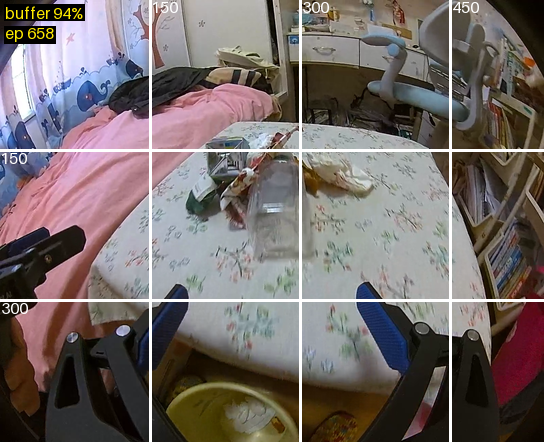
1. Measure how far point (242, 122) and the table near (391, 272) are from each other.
51.4cm
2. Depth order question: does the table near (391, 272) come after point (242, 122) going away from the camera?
no
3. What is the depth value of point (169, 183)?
32.8cm
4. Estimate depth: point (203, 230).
24.4cm
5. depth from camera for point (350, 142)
39.4cm
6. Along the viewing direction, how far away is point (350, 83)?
129.1cm
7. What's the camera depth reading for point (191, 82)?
65.5cm
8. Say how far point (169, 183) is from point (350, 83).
165.0cm
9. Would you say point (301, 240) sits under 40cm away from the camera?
yes
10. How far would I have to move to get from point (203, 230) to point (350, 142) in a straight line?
34.2cm
